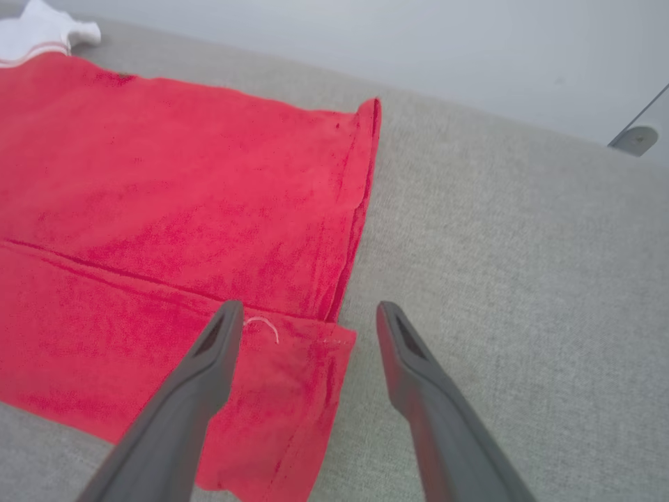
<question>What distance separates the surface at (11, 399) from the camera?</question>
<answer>Roughly 16 centimetres from the viewpoint.</answer>
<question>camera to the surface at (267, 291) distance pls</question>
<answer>Estimated at 19 centimetres.</answer>
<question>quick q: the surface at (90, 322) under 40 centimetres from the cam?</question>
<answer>Yes.</answer>
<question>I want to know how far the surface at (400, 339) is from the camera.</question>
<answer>That's 9 centimetres.</answer>
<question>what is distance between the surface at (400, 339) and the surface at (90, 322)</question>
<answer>Looks like 17 centimetres.</answer>
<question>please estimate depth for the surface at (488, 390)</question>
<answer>The camera is 19 centimetres from the surface at (488, 390).</answer>
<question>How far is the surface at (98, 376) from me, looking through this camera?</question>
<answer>The depth is 17 centimetres.</answer>
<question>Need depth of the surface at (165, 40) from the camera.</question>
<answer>It's about 31 centimetres away.</answer>
